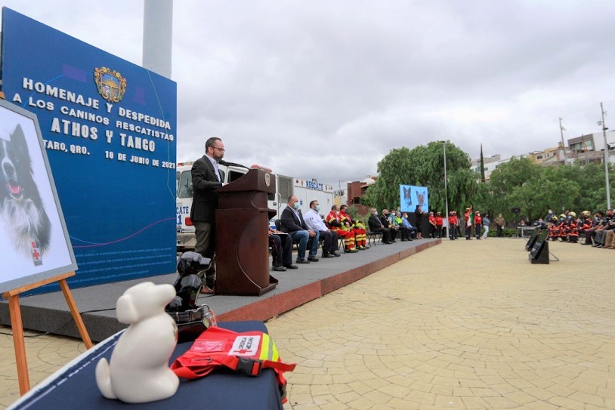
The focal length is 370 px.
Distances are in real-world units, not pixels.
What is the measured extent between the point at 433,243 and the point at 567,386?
14.5 meters

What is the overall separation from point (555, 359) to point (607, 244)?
562 inches

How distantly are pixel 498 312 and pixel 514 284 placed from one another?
2.15 m

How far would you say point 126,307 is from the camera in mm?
1151

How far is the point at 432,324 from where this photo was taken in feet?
11.8

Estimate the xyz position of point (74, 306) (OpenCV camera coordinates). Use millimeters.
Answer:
(-1476, 642, 2332)

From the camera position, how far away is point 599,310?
4.04 metres

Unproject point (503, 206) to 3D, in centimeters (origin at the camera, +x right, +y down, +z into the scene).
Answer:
(1955, 17, 3695)

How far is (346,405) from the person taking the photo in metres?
2.05

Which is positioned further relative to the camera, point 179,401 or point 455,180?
point 455,180

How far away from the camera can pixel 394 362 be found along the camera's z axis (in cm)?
265

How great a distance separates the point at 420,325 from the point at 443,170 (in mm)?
29013

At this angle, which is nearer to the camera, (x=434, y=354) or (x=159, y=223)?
(x=434, y=354)

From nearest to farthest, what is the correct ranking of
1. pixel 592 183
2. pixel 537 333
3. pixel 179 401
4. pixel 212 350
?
pixel 179 401, pixel 212 350, pixel 537 333, pixel 592 183

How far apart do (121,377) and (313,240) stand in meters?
6.96

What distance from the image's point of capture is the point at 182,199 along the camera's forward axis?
31.5 feet

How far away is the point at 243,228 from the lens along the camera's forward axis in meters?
3.82

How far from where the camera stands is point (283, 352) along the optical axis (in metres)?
2.88

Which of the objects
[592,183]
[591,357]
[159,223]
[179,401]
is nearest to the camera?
[179,401]

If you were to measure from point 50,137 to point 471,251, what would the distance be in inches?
494

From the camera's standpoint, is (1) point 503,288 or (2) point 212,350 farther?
(1) point 503,288

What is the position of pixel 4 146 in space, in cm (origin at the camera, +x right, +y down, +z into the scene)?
(-176, -34, 215)

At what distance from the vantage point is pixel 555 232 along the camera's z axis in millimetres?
19391
